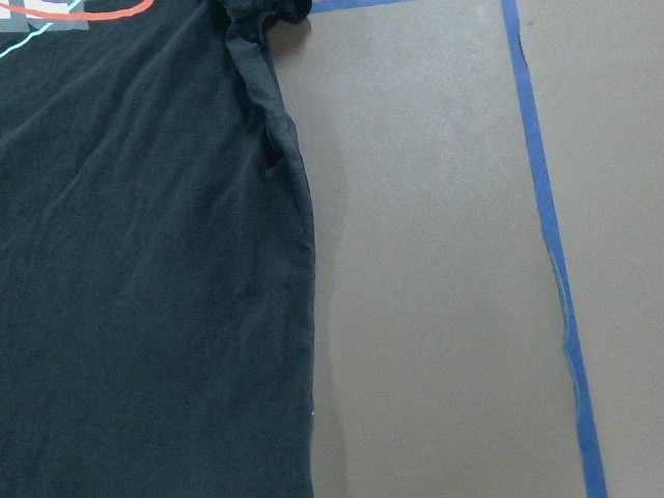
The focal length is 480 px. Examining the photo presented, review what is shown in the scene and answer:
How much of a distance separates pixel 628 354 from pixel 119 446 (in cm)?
29.1

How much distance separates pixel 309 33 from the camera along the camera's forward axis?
0.35 meters

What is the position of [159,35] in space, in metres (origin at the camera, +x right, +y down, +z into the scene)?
(-0.123, -0.150, 0.339)

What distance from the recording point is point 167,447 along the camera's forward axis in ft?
0.90

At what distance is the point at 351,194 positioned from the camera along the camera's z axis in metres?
0.31

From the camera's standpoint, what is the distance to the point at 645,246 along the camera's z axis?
277mm

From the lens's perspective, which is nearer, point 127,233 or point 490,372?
point 490,372

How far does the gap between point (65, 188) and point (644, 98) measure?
1.248ft

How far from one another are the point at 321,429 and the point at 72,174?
0.757 feet

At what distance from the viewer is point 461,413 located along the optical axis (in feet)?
0.86

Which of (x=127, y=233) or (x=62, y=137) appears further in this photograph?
(x=62, y=137)

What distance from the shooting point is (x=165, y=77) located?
33.1 cm

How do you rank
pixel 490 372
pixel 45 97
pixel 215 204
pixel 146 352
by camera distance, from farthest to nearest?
pixel 45 97 → pixel 215 204 → pixel 146 352 → pixel 490 372

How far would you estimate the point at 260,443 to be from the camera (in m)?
0.27

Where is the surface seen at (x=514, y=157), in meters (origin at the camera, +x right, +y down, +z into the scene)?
(0.114, -0.057, 0.303)

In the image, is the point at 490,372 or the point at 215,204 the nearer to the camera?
the point at 490,372

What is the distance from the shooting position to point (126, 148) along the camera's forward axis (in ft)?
1.04

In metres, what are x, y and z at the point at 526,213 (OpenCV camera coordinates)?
(0.117, -0.021, 0.292)

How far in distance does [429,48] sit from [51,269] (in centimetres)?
29.3

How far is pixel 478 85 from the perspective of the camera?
321mm

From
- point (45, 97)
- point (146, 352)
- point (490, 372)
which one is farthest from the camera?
point (45, 97)

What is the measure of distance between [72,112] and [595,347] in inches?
14.25

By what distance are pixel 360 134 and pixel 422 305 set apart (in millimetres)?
122
